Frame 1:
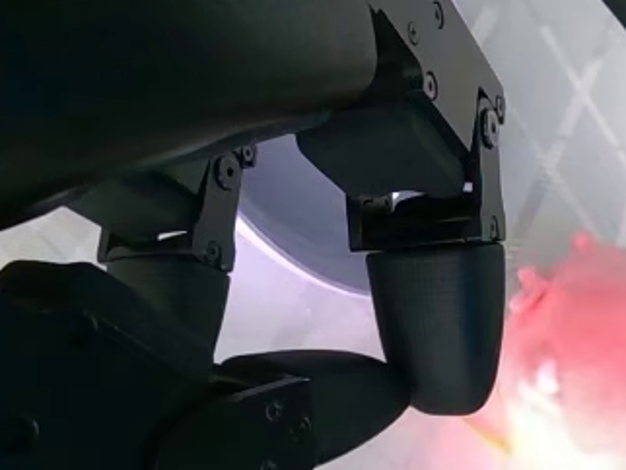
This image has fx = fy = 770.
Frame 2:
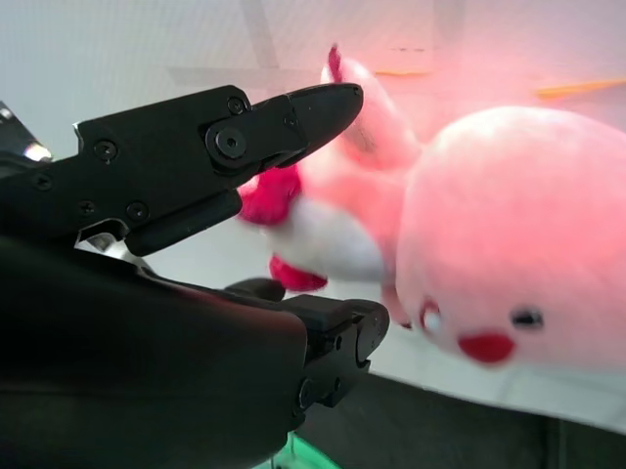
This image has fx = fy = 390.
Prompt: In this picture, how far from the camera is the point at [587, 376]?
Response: 30.0 cm

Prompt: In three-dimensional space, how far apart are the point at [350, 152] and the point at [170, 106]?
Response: 8.4 cm

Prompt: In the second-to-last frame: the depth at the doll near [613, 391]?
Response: 31.9 cm

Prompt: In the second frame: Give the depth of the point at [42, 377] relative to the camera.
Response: 5.0 cm

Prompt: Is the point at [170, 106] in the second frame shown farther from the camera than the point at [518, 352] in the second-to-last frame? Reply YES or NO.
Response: NO

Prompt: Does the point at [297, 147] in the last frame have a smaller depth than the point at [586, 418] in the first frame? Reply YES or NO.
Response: YES

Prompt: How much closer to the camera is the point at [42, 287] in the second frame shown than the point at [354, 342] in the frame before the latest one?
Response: 26.5 cm

